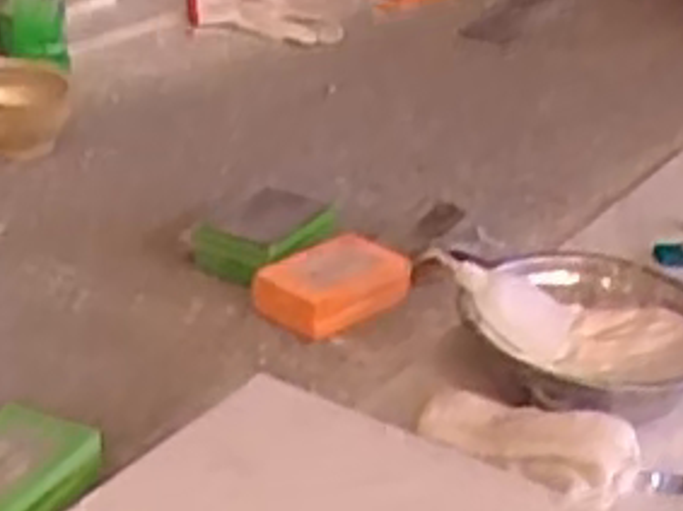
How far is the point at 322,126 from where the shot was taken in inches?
47.73

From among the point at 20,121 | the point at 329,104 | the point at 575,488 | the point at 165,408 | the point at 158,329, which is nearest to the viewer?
the point at 575,488

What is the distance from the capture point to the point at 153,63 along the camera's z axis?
4.331ft

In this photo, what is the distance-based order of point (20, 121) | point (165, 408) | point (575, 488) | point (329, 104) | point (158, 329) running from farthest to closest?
point (329, 104), point (20, 121), point (158, 329), point (165, 408), point (575, 488)

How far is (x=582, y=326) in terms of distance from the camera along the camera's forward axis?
0.86m

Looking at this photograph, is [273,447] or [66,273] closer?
[273,447]

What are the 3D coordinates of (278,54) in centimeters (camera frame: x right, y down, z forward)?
(-6.1, -19.8, 137.6)

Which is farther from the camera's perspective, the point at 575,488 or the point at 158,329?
the point at 158,329

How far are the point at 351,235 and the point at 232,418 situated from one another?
0.789 feet

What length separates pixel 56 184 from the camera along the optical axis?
1.07 meters

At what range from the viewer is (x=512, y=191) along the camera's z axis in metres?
1.12

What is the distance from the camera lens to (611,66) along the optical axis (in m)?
1.49

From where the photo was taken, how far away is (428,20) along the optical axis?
1.55m

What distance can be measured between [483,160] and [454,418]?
46.1cm

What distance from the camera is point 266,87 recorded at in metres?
1.28

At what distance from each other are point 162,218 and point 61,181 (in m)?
0.09

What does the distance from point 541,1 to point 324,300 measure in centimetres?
84.6

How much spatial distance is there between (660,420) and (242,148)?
478 mm

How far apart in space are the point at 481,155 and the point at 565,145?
0.09 m

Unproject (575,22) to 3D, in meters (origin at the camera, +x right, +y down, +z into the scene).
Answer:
(0.274, -0.274, 1.614)

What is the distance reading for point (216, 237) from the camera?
93.9cm

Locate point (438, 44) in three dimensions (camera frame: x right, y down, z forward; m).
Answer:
(0.104, -0.227, 1.491)

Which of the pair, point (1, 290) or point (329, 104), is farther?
point (329, 104)
